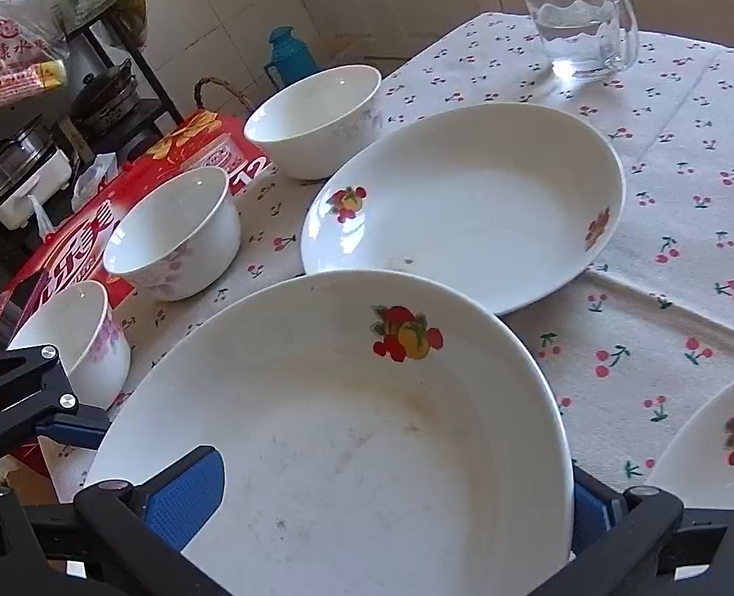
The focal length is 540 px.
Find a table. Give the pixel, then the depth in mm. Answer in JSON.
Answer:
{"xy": [715, 184], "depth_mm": 265}

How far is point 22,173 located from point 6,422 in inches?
47.01

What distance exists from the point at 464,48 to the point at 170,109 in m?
1.074

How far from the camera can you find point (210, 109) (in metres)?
1.698

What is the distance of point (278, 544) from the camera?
0.156 meters

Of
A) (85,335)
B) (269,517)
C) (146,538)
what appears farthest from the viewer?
(85,335)

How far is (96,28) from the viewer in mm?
1350

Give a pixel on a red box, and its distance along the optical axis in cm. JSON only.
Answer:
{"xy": [194, 152], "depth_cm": 63.5}

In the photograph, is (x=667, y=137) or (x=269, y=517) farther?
(x=667, y=137)

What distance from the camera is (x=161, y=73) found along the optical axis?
5.180 ft

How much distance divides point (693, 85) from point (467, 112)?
0.181 m

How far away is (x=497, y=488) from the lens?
0.130 meters

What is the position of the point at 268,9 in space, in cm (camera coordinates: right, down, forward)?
(-34.9, -101.8, 170.3)

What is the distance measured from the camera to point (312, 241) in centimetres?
31.0

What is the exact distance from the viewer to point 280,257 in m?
0.368

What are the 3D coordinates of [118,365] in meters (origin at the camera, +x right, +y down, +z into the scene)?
(-0.159, 0.041, 0.321)

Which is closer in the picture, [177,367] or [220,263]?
[177,367]

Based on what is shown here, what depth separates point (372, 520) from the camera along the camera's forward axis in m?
0.148

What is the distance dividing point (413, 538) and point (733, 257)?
0.214 meters
